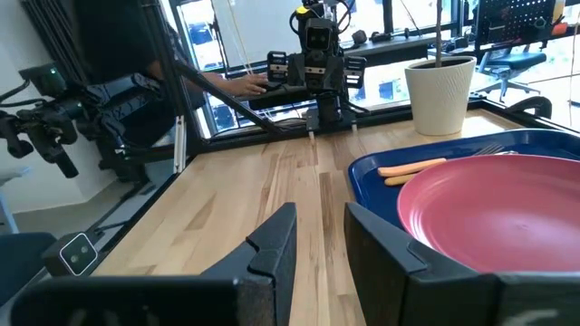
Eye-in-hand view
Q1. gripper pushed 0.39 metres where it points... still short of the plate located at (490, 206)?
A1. No

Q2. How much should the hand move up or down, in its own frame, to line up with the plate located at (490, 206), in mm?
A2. 117 millimetres down

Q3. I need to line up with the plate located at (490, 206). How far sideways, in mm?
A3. 225 millimetres to the right

